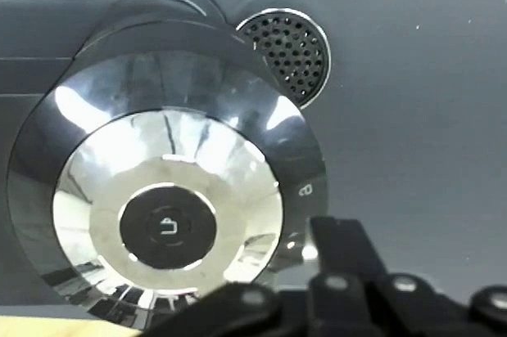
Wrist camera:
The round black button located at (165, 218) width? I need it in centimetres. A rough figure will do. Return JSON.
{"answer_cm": 4}
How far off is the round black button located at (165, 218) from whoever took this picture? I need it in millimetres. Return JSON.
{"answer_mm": 246}
